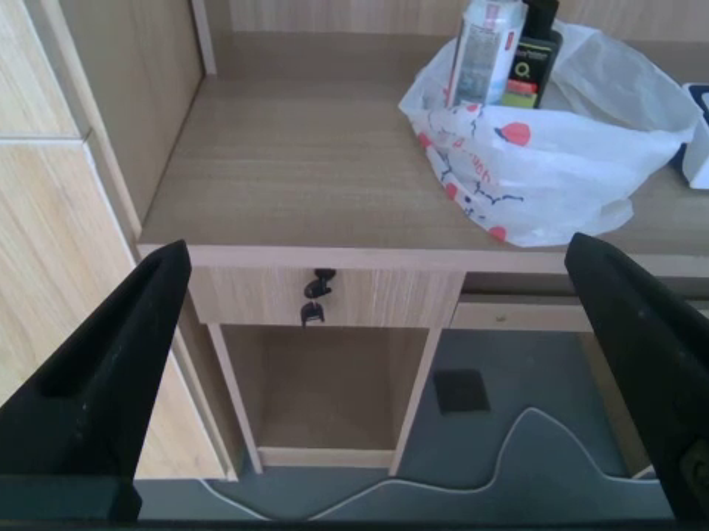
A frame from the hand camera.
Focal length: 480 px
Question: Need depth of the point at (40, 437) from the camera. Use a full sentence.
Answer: The camera's distance to the point at (40, 437) comes out to 7.2cm.

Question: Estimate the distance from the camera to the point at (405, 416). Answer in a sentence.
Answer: The distance between the lens and the point at (405, 416) is 79.5cm.

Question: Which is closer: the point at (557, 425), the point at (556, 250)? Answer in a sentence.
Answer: Comparing the point at (557, 425) and the point at (556, 250), the smaller distance from the camera belongs to the point at (556, 250).

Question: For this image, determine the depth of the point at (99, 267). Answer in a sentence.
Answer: From where the picture was taken, the point at (99, 267) is about 47.5cm away.

